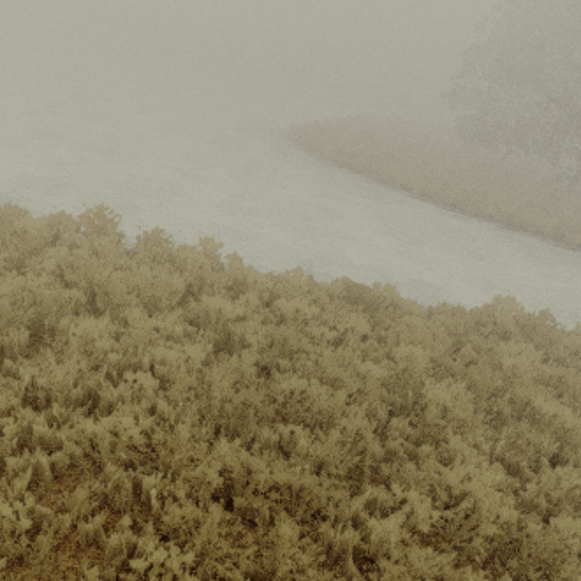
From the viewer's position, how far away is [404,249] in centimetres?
1674

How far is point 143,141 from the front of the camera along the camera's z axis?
20895 mm

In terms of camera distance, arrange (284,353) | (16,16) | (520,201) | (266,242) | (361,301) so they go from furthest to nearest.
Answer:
(16,16)
(520,201)
(266,242)
(361,301)
(284,353)

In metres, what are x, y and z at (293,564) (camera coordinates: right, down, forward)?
(0.00, 2.19, 4.47)

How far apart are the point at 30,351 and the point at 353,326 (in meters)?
4.80

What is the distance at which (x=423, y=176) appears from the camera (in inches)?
987

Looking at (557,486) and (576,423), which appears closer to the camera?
(557,486)

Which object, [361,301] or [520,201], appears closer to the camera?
[361,301]

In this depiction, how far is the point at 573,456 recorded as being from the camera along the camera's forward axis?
772cm

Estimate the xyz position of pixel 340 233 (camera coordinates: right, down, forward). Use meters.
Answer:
(1.33, -1.61, 16.55)

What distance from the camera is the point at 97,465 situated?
5.27 meters

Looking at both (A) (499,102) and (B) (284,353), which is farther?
(A) (499,102)

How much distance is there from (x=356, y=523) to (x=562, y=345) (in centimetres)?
678

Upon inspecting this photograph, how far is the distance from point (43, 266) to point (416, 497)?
601 cm

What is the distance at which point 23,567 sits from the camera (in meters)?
4.09

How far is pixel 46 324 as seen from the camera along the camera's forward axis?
6.75 m

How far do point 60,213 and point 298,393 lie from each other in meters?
5.74

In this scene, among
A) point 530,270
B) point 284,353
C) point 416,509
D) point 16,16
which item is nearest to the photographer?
point 416,509

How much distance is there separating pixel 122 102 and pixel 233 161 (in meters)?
9.96

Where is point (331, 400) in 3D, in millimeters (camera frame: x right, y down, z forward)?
(454, 1318, 6790)
